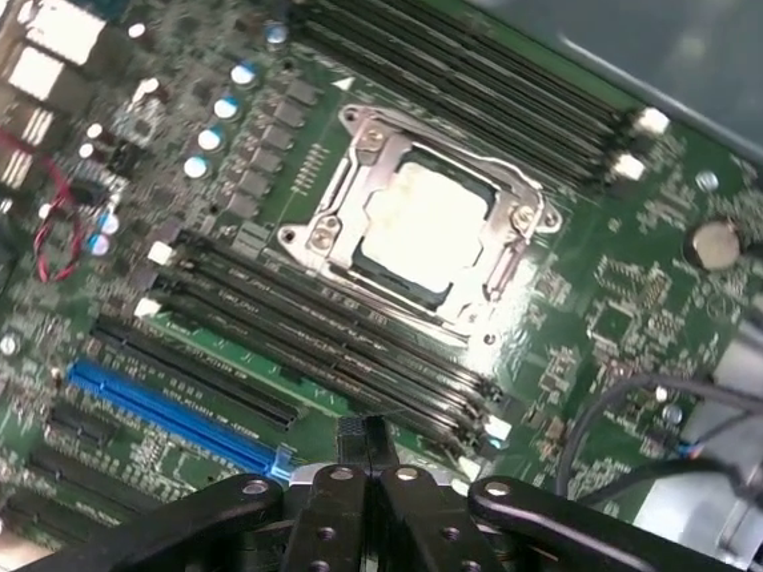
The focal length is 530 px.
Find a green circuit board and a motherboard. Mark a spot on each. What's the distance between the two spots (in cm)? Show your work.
Green circuit board: pixel (603, 302), depth ~ 22.1 cm
Motherboard: pixel (284, 129), depth ~ 21.2 cm
Difference in the image plane ~ 15.2 cm
Depth difference = 22.1 - 21.2 = 0.9 cm
Distance = sqrt(difference in the image plane**2 + depth difference**2) = sqrt(15.2**2 + 0.9**2) = 15.2 cm
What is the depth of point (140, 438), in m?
0.219
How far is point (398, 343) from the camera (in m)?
0.218
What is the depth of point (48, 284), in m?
0.215
